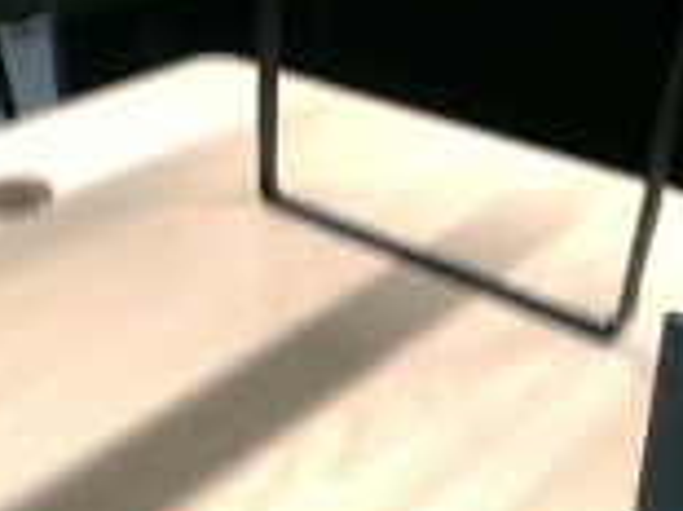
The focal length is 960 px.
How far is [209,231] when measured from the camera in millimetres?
398

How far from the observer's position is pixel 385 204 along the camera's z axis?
42.6cm

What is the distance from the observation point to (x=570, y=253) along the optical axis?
0.396m

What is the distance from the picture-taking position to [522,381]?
0.322 metres
